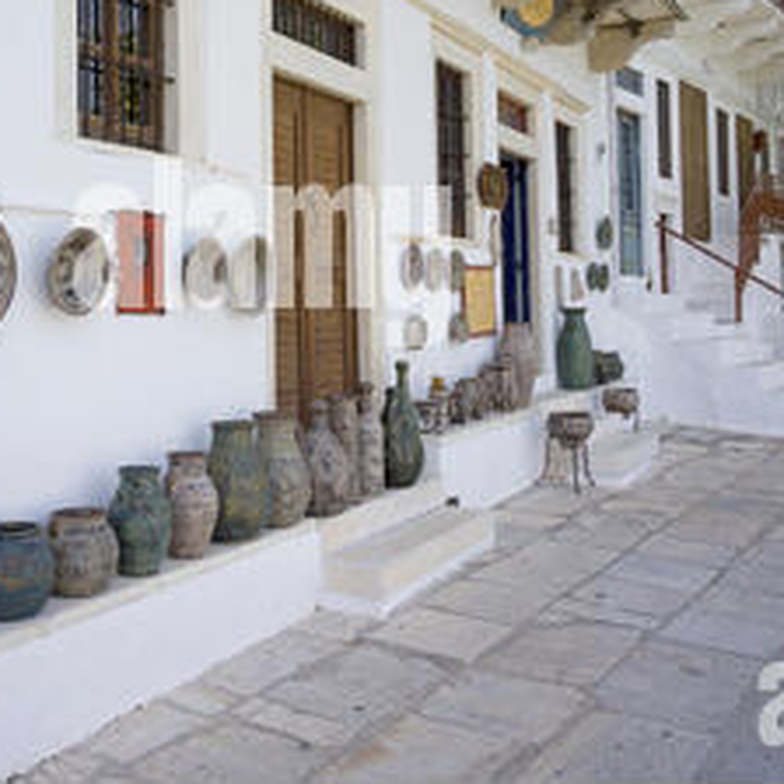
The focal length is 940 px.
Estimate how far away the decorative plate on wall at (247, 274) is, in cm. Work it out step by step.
Edge pixels: (251, 235), (251, 316)
Real size ≈ 37.8 cm
Size in the image = 316 − 235 = 81 px
Depth = focal length × real size ÷ size in the image = 940 × 37.8 ÷ 81 = 438.7 cm
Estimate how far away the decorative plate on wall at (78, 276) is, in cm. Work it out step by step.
Edge pixels: (78, 226), (78, 316)
Real size ≈ 32.2 cm
Size in the image = 316 − 226 = 90 px
Depth = focal length × real size ÷ size in the image = 940 × 32.2 ÷ 90 = 336.3 cm
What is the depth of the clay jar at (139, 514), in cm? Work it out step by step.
Edge pixels: (139, 464), (139, 577)
Real size ≈ 39.9 cm
Size in the image = 577 − 464 = 113 px
Depth = focal length × real size ÷ size in the image = 940 × 39.9 ÷ 113 = 331.9 cm
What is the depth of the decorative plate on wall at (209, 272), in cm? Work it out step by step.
Edge pixels: (206, 236), (206, 308)
Real size ≈ 31.3 cm
Size in the image = 308 − 236 = 72 px
Depth = focal length × real size ÷ size in the image = 940 × 31.3 ÷ 72 = 408.6 cm
